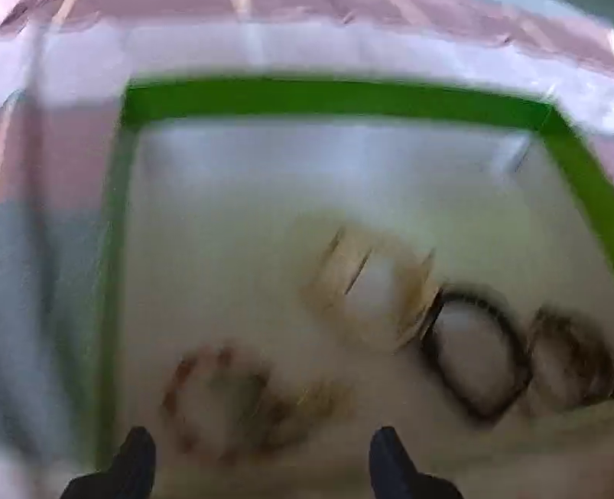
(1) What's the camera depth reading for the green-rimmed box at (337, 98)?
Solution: 10.4 inches
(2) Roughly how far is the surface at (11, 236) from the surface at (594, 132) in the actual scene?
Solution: 20.5 inches
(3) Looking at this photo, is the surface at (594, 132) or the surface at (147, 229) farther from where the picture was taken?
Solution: The surface at (594, 132)
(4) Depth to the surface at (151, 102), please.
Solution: 9.5 inches
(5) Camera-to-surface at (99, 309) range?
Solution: 5.9 inches
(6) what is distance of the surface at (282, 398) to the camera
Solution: 8.3 inches
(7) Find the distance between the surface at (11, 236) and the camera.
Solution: 9.5 inches
